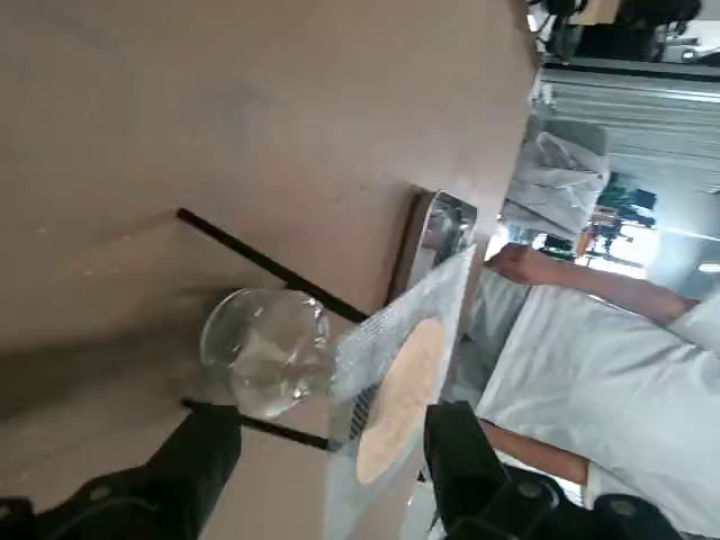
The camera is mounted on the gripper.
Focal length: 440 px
[request] depth from camera for the point at (623, 306)
In inches, please.
[reply] Depth: 36 inches.
[request] Find the depth of the point at (516, 264). In inches, please.
[reply] Somewhere near 39 inches.
[request] How far from the camera would you say the point at (105, 133) is (inches)?
[reply] Estimated at 7 inches.
[request] Depth of the point at (667, 263) minus depth of the point at (596, 438) (inches)?
[reply] 181 inches.
[request] closest to cam between the point at (154, 426) and the point at (371, 336)?
[reply] The point at (371, 336), I think.
